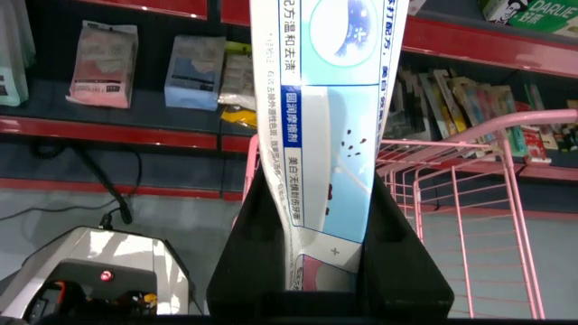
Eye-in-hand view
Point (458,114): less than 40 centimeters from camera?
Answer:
No.
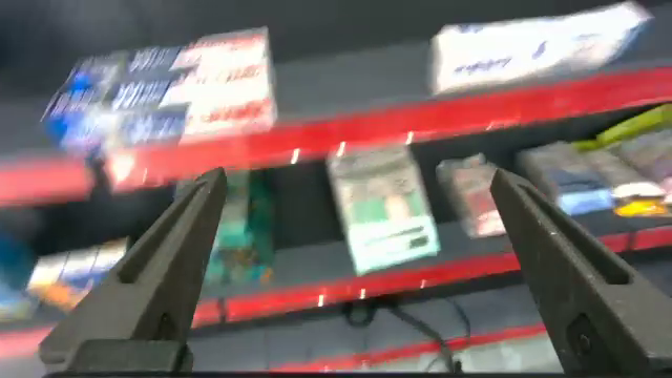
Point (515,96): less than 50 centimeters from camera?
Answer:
Yes.
